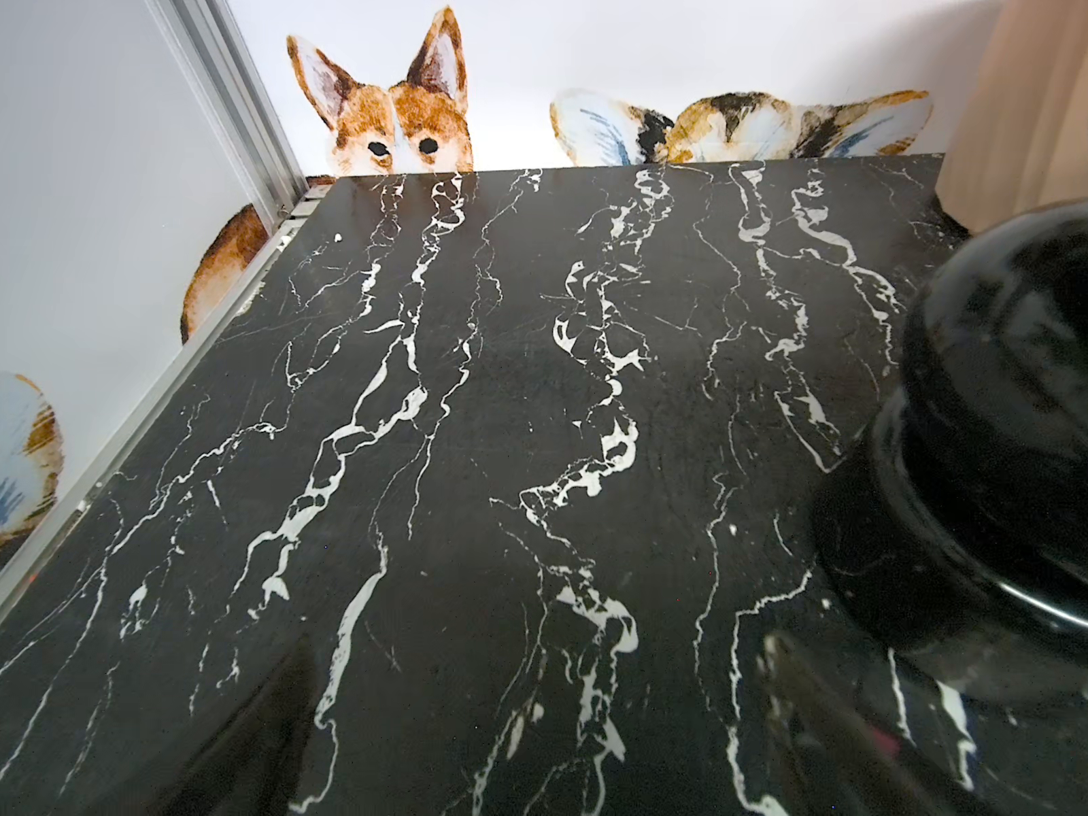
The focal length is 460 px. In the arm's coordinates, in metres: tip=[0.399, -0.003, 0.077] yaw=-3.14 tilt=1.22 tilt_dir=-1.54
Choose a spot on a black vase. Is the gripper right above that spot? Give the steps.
Black vase: at (1009, 514)
Going straight down, the gripper lands at: (555, 721)
Error right in the picture ≈ 0.104 m
Error up in the picture ≈ 0.023 m
Picture right, in the arm's axes = (cos(yaw), sin(yaw)) = (cos(-3.14), sin(-3.14)) = (-1.000, -0.002)
Picture up, in the arm's axes = (-sin(yaw), cos(yaw)) = (0.002, -1.000)
Move = error right × picture right + error up × picture up = 0.104 × (-1.000, -0.002) + 0.023 × (0.002, -1.000) = (-0.104, -0.023) m
Target = tip + move = (0.399, -0.003) + (-0.104, -0.023) = (0.295, -0.026) m
Distance to move = √((-0.104)² + (-0.023)²) = 0.107 m
Lined up (within 0.02 m)? 0.107 ≥ 0.02, so no
